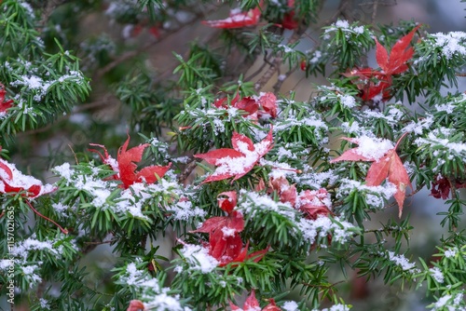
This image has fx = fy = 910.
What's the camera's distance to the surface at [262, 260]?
around 60.1 cm

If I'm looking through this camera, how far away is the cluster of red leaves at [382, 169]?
around 60.8 cm

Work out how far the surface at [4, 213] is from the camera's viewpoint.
around 63.1 cm

